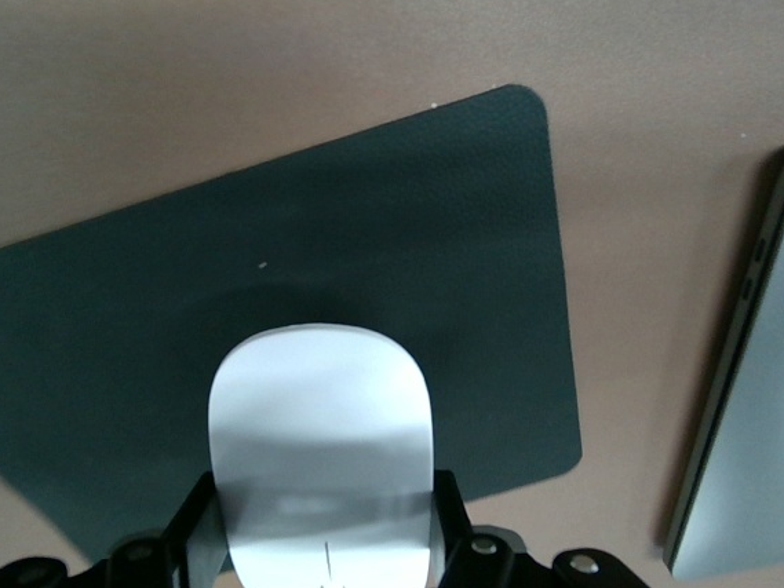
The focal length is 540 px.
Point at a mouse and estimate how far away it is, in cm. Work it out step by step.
Location: (320, 408)
Edges: (212, 470), (432, 462)
Size in pixels = sqrt((432 - 212)^2 + (470 - 462)^2) = 220 px
Real size: about 5.9 cm
Distance from the camera = focal length * real size / size in pixels = 540 * 5.9 / 220 = 14.5 cm
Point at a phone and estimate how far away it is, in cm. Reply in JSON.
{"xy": [736, 515], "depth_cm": 24.1}
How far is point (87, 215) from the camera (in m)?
0.150
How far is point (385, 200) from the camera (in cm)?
15.8
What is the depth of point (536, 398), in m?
0.203
